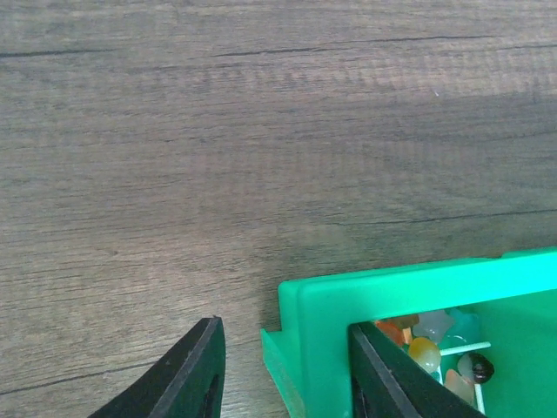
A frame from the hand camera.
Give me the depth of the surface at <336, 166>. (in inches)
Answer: The surface at <336, 166> sits about 7 in away.
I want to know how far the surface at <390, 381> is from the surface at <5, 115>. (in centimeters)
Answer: Roughly 17 cm.
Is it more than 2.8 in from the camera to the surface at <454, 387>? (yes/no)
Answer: yes
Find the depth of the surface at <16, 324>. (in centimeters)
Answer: 13 cm.
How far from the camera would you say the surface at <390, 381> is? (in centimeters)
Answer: 6 cm.
